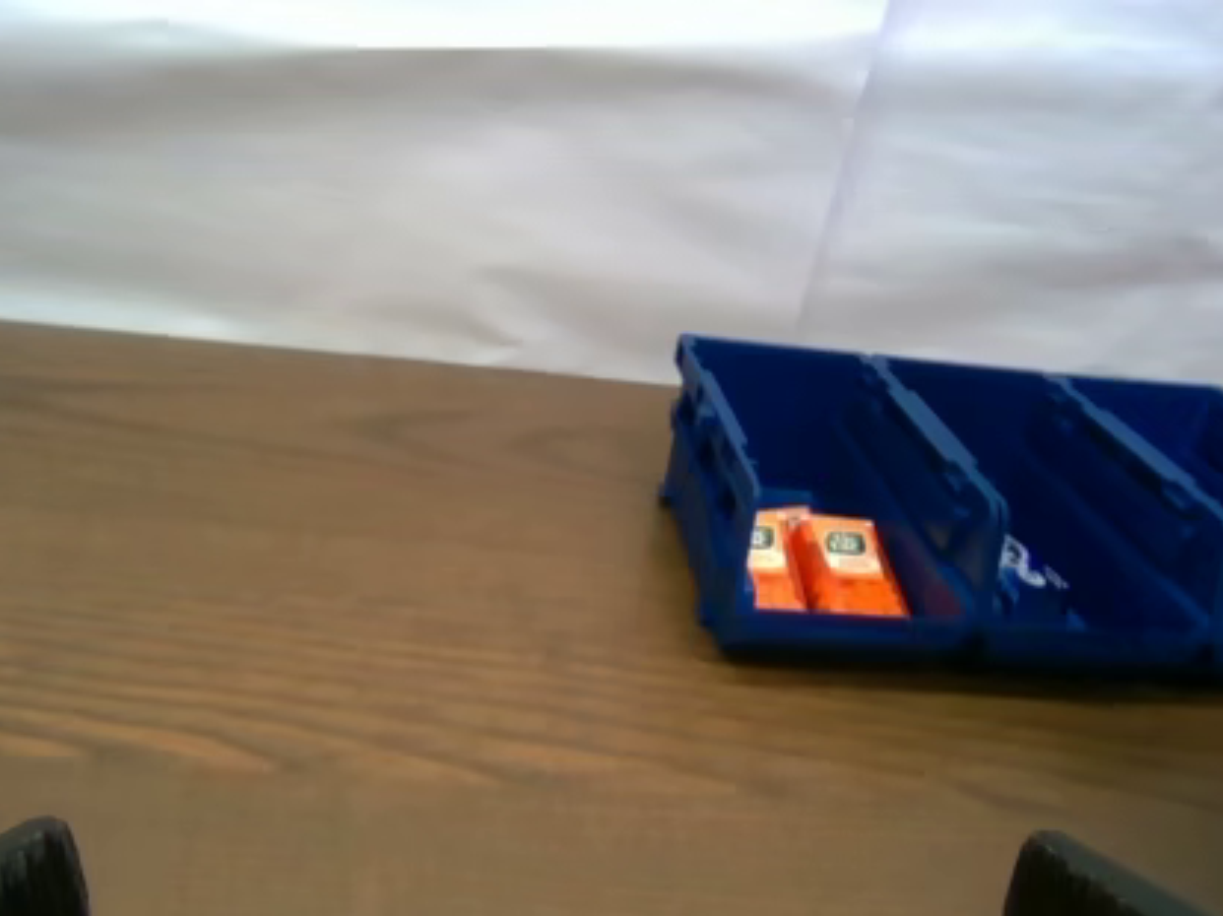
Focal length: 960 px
Q: To reach the blue plastic three-compartment tray at (1206, 503), which way would the orange plastic mint box at (846, 571) need to slide across the image, right or left?
A: right
Q: Is the orange plastic mint box at (846, 571) wider than a width of 0.08 m? (yes/no)
A: no
